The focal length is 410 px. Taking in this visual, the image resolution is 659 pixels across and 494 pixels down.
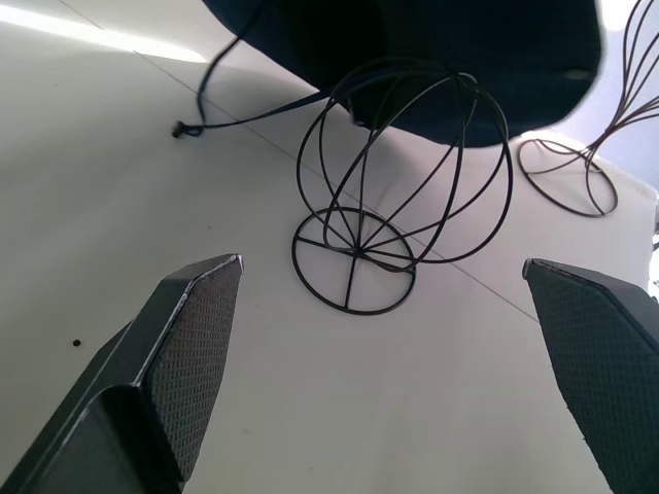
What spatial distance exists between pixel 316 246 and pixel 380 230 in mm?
69

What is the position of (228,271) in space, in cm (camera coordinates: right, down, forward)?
(-2.3, 0.6, 9.5)

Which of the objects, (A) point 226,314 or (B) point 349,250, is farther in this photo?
(B) point 349,250

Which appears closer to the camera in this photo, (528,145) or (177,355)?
(177,355)

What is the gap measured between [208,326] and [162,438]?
0.074 ft

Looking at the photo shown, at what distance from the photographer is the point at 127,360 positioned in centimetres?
6.0

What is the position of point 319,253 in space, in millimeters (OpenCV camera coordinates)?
(-5, 7, 372)

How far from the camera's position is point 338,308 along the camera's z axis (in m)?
0.339

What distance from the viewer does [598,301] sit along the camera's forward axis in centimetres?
7.4

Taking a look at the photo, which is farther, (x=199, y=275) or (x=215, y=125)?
(x=215, y=125)

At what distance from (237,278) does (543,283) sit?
0.244 feet

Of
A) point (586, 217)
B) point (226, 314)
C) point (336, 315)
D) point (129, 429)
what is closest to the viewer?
point (129, 429)

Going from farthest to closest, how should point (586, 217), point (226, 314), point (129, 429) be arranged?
point (586, 217) > point (226, 314) > point (129, 429)

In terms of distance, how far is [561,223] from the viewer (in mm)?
520

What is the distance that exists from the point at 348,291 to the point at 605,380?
0.929 ft

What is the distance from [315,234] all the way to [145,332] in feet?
1.052

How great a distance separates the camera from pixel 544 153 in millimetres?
608

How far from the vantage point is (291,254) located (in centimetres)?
36.3

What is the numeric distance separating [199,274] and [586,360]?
0.076 meters

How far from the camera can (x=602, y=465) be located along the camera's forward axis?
7.1 centimetres

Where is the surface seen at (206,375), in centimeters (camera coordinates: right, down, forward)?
(-2.3, 2.5, 7.8)

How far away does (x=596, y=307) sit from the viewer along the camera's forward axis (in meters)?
0.075

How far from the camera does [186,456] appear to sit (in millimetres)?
68
